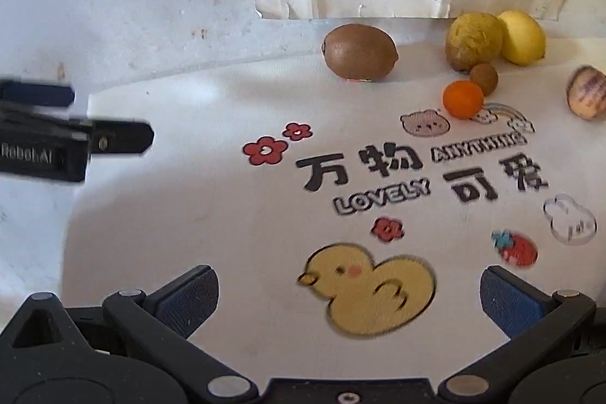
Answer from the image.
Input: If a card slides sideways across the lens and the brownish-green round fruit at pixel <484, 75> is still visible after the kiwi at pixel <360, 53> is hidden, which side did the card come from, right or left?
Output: Left.
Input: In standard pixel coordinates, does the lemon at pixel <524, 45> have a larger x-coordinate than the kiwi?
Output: Yes.
